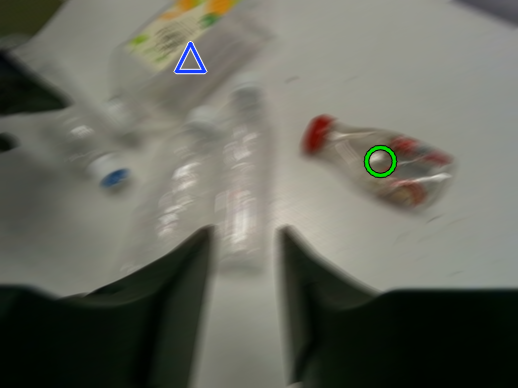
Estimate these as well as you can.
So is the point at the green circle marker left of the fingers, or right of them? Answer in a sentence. It's right for the point at the green circle marker.
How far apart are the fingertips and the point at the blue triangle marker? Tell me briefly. My estimate: 250 mm.
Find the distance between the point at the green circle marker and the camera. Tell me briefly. About 326 mm.
